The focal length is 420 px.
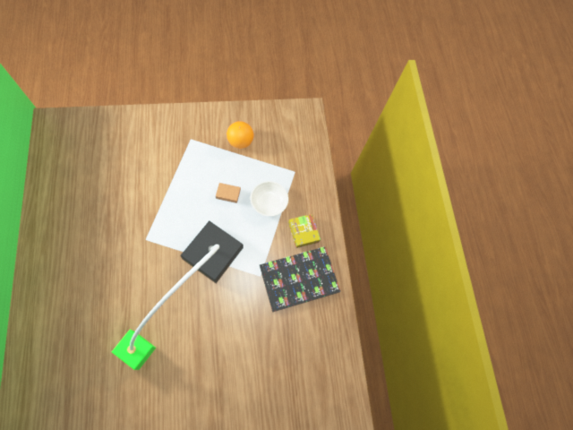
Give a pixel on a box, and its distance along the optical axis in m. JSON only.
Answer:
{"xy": [227, 193], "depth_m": 1.219}

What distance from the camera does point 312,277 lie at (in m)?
1.163

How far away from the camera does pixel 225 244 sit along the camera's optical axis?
3.740ft

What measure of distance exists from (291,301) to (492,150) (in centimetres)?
150.9

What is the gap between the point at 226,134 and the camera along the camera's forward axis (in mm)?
1258

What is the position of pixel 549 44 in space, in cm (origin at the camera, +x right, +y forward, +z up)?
(148.6, 238.5, 96.4)

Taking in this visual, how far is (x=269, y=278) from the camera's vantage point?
1.152 meters

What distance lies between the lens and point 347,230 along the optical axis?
1.892 metres

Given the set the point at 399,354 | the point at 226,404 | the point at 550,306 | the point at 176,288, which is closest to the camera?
the point at 176,288

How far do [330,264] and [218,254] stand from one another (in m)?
0.313

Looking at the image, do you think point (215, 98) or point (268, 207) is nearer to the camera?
point (268, 207)

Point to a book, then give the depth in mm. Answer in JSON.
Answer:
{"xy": [299, 279], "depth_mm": 1158}

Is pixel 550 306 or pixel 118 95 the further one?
pixel 118 95

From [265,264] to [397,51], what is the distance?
1.642m

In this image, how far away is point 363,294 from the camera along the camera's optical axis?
70.77 inches

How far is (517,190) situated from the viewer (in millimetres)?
2038

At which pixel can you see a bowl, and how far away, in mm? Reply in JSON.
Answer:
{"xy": [269, 198], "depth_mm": 1243}

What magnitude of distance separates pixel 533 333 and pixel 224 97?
176.4 centimetres

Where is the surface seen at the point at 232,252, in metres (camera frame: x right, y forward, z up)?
(-0.146, 1.134, -0.100)

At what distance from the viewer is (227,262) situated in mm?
1124
